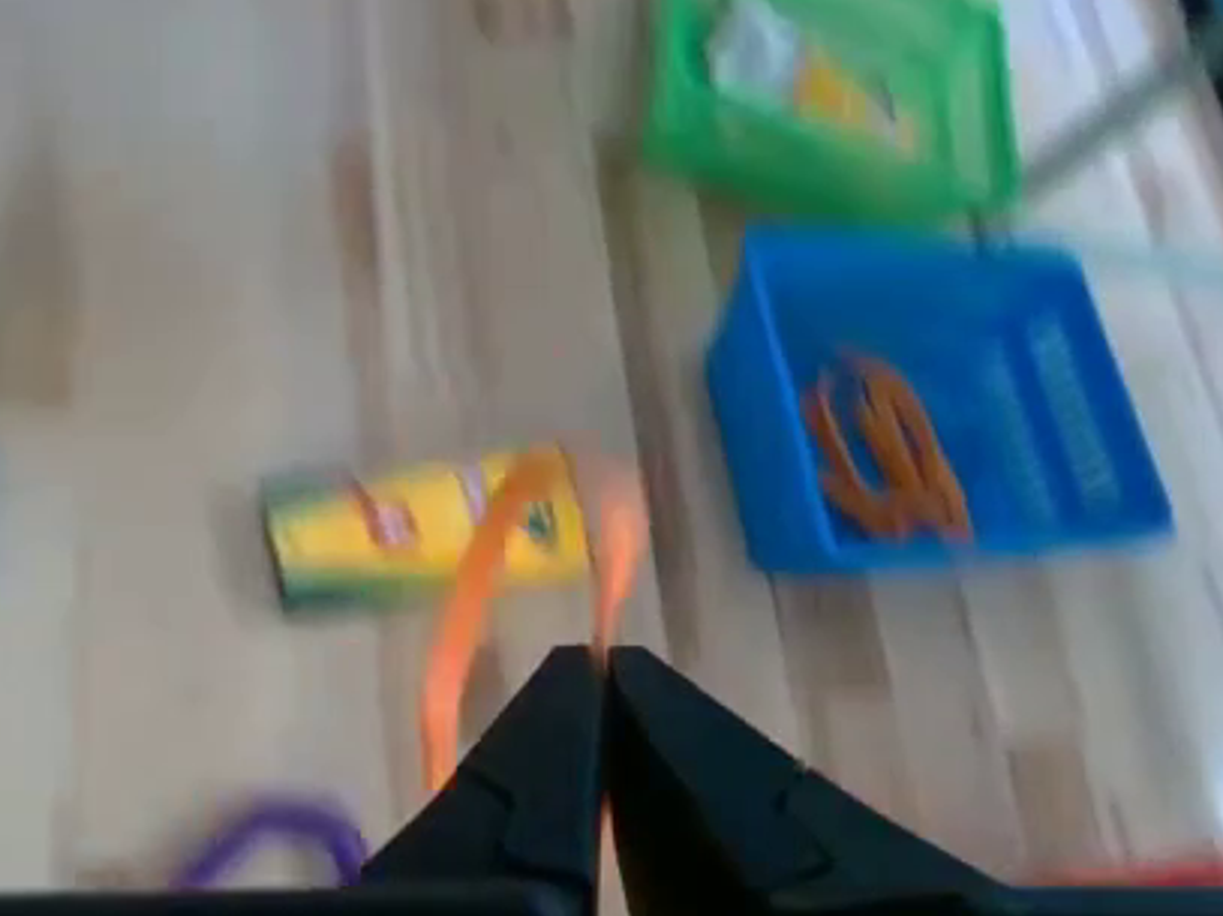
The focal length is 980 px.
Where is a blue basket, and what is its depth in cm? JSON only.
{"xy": [975, 316], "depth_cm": 38.6}
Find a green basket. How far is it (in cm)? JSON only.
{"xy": [908, 28], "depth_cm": 43.2}
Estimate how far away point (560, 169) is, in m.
0.375
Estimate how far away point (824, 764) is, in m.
0.327
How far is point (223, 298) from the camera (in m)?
0.309
